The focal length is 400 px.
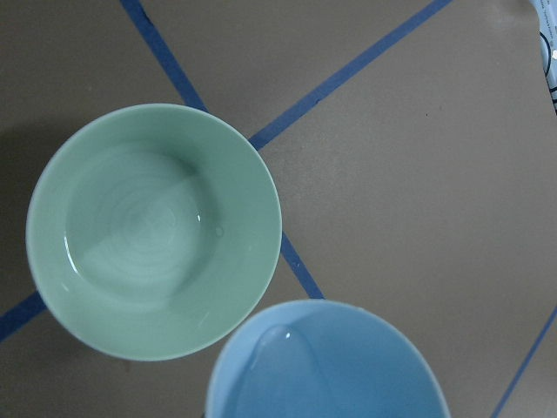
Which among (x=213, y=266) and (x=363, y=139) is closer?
(x=213, y=266)

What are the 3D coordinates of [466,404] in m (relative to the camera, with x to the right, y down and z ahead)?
(0.188, 0.197, 0.401)

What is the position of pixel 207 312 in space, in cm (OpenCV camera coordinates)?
(-3.9, 5.7, 22.0)

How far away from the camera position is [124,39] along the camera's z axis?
21.8 cm

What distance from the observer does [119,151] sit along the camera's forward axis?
21.1 centimetres

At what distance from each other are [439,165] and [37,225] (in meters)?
0.322

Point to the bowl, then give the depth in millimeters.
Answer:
[155,232], 226 millimeters

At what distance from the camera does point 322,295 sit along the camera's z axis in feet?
0.972

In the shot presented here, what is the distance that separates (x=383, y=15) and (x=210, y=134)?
0.671ft

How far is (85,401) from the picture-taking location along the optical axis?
0.689ft

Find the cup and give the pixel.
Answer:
(327, 366)

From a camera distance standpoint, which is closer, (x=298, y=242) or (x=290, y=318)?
(x=290, y=318)

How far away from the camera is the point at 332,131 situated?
0.977 feet

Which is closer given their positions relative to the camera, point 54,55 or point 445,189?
point 54,55

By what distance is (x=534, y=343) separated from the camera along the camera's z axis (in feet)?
1.547

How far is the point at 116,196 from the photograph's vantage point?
0.214m

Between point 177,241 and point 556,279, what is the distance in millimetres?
487

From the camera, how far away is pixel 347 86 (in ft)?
1.002
